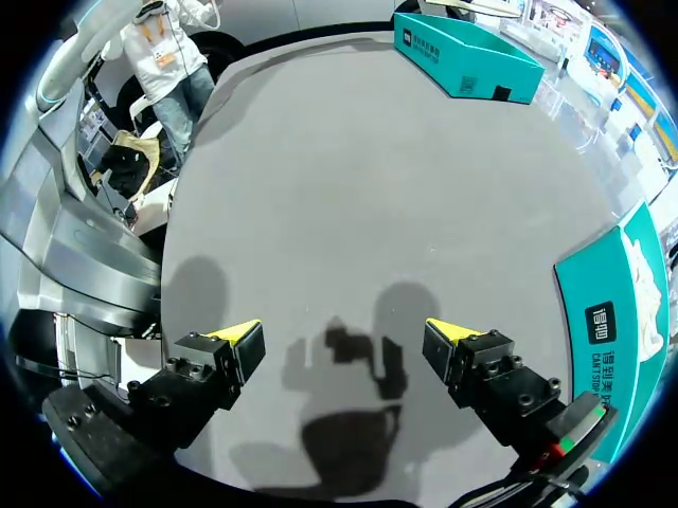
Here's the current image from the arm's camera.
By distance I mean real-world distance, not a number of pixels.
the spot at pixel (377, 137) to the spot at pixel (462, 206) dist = 0.18 m
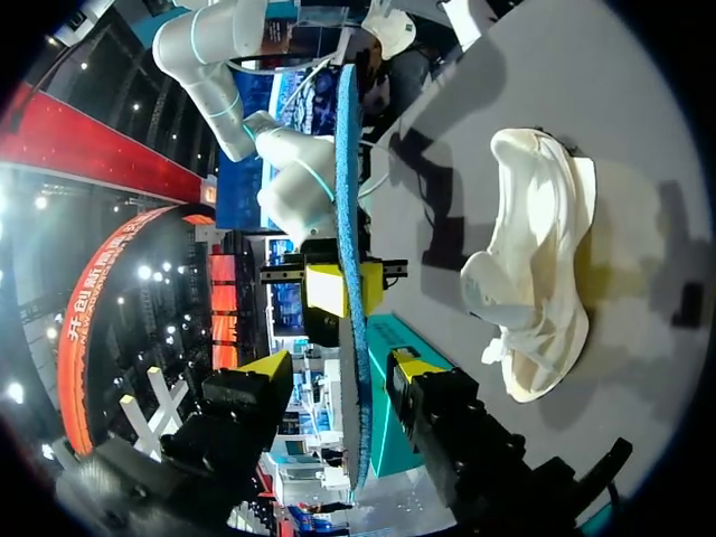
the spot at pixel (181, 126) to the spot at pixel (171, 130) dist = 0.43 m
